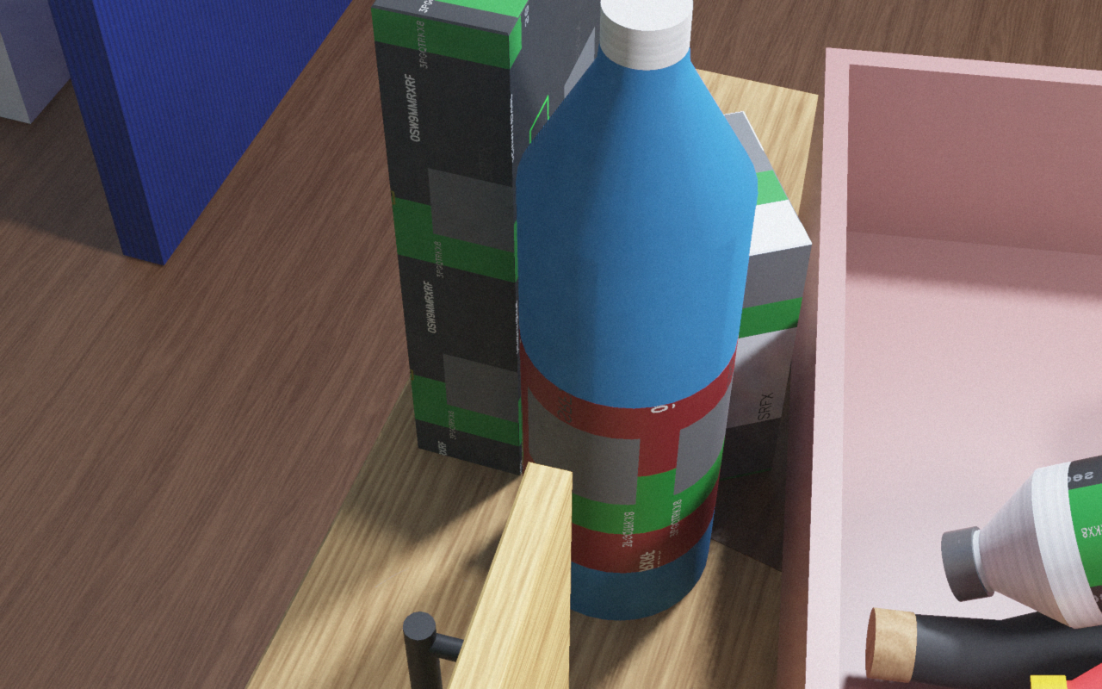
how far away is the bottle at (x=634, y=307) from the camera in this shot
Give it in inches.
The range from the camera to the bottle at (x=634, y=307) is 21.6 inches.

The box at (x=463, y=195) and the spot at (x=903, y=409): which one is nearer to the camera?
Comparing how far the box at (x=463, y=195) and the spot at (x=903, y=409) are from the camera, the nearer is the box at (x=463, y=195).

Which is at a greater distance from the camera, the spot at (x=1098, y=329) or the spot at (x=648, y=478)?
When the spot at (x=1098, y=329) and the spot at (x=648, y=478) are compared by camera distance, the farther is the spot at (x=1098, y=329).

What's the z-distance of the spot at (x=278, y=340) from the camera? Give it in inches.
The camera sees the spot at (x=278, y=340) at a depth of 70.4 inches.

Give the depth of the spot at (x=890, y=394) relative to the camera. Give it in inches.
The depth at the spot at (x=890, y=394) is 31.2 inches.

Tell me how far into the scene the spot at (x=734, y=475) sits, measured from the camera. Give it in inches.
The range from the camera to the spot at (x=734, y=475) is 29.8 inches.

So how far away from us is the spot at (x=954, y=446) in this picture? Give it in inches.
Judging by eye, the spot at (x=954, y=446) is 30.3 inches from the camera.

